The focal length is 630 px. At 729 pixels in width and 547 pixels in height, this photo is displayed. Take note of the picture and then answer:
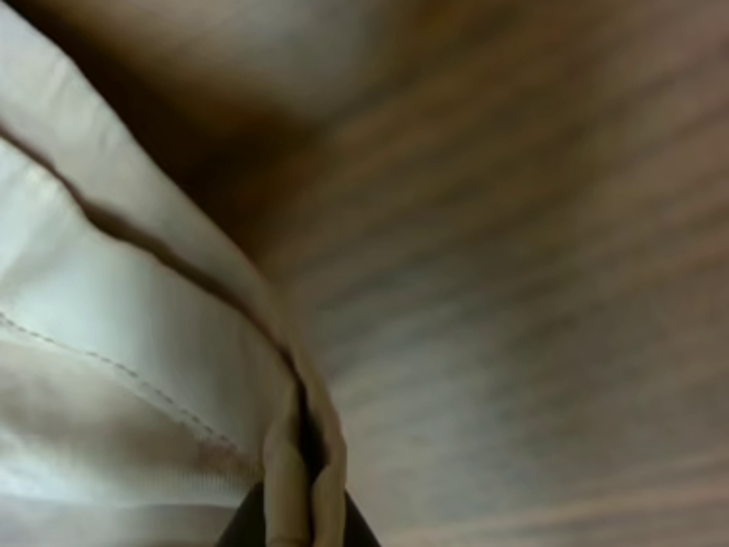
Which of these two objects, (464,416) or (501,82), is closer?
(501,82)

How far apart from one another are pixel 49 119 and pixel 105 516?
0.362ft

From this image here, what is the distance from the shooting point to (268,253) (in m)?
0.151

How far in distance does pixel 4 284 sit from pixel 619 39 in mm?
149

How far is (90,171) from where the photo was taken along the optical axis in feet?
0.461

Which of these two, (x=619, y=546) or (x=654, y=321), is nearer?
(x=654, y=321)

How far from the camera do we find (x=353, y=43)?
0.130 metres

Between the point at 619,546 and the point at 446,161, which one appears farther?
the point at 619,546

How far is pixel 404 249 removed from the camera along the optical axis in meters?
0.148

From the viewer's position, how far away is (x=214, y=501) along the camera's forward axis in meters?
0.155

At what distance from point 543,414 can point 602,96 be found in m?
0.078

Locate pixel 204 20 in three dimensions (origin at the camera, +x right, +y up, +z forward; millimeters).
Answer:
(-34, 53, 130)

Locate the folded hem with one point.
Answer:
(297,520)

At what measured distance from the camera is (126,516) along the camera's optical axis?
0.168 metres

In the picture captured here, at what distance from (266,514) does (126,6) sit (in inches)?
4.28

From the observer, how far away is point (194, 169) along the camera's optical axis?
144 mm

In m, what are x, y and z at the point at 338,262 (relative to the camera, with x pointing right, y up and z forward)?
(-0.007, 0.003, 0.151)

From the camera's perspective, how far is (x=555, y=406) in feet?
0.534
